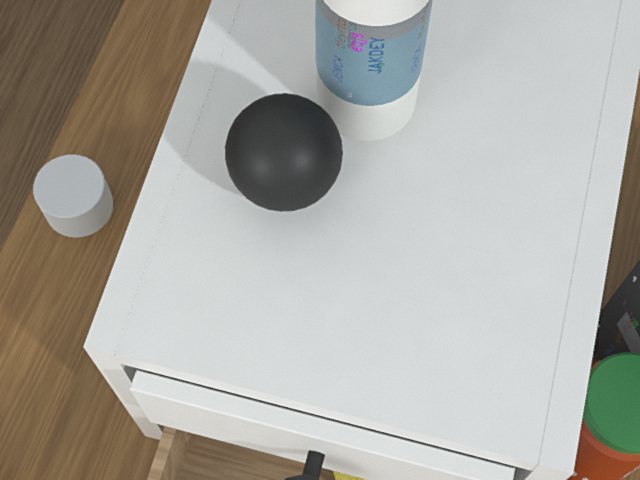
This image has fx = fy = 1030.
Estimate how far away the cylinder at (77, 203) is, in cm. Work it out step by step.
Actual size ~ 6.5 cm
Edge pixels: (55, 158), (92, 233)
Size in pixels = sqrt((92 - 55)**2 + (233 - 158)**2) = 84 px
Depth = focal length * actual size / size in pixels = 1030 * 6.5 / 84 = 79.7 cm
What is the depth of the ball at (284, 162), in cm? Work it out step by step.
Actual size ~ 6.3 cm
Edge pixels: (284, 93), (284, 211)
Size in pixels = 211 - 93 = 118 px
Depth = focal length * actual size / size in pixels = 1030 * 6.3 / 118 = 55.0 cm
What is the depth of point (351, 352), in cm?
55.5
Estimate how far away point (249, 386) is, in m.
0.55
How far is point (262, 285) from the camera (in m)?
0.57
